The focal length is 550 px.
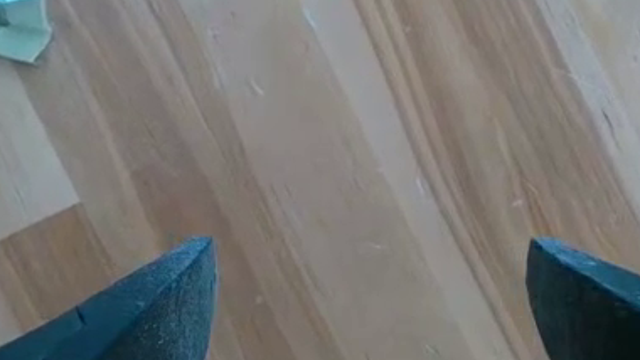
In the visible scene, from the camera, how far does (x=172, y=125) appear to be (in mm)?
170

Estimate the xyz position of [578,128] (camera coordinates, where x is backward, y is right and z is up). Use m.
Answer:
(-0.189, 0.090, 0.018)

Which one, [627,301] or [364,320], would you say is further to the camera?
[364,320]

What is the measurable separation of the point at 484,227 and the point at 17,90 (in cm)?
15.3

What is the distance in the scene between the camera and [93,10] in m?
0.166

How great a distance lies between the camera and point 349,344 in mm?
176

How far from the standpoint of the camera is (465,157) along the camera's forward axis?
0.600ft

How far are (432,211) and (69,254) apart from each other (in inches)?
4.48

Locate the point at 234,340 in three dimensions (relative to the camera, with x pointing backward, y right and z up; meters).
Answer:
(-0.171, -0.026, -0.050)

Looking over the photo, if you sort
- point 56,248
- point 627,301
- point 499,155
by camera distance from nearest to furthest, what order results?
point 627,301
point 56,248
point 499,155

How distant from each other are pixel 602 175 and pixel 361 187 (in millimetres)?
87

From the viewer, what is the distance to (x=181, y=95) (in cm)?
17.0

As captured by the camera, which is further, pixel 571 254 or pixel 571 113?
pixel 571 113

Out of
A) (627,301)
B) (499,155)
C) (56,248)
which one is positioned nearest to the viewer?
(627,301)

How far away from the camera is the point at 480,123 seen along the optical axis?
0.184 meters

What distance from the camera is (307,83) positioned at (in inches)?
6.91

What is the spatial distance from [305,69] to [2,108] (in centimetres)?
9.2

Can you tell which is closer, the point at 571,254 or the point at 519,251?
the point at 571,254

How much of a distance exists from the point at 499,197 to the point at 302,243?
0.068 m

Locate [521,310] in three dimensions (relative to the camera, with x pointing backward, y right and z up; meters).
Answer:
(-0.185, 0.068, -0.044)

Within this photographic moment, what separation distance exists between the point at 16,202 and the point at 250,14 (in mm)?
91

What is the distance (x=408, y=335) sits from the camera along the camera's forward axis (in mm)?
179

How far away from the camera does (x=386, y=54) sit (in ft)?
0.588
